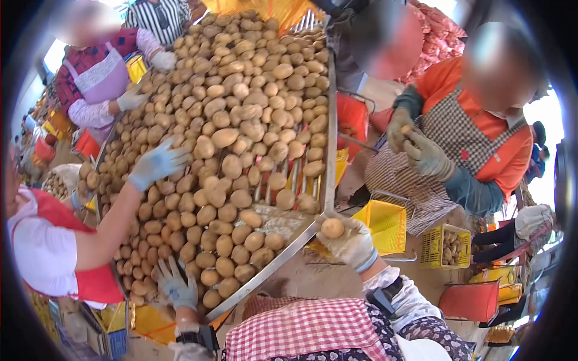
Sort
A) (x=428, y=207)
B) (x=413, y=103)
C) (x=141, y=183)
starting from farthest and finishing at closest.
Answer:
(x=428, y=207) → (x=413, y=103) → (x=141, y=183)

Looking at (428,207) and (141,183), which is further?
(428,207)

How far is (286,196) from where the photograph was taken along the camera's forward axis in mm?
509

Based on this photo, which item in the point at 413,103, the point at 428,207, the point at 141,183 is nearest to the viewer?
the point at 141,183

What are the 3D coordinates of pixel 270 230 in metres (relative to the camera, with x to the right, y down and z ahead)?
(-0.045, 0.128, 0.511)

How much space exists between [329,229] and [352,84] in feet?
2.723

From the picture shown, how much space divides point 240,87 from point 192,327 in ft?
2.284

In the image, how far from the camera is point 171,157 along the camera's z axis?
419 mm

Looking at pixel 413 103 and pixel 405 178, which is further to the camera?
pixel 405 178

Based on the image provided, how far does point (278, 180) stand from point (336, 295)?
1.013m

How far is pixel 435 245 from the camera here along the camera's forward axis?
1033 millimetres

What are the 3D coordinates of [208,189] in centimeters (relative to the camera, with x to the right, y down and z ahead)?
(-20.7, 1.1, 46.6)

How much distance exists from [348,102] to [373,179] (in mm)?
449

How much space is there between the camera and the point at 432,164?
0.313 metres

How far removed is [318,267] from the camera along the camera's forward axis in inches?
45.24

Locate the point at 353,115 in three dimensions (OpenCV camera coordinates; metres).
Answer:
(0.394, -0.410, 0.980)

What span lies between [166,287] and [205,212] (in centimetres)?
25.7

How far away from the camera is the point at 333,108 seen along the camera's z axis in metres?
0.602

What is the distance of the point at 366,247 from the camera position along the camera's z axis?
0.344 metres

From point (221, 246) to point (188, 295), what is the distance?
0.565 feet

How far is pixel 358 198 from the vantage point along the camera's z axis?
1.185 metres

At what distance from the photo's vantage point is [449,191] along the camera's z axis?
0.332 meters

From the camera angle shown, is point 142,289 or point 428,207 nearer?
point 142,289
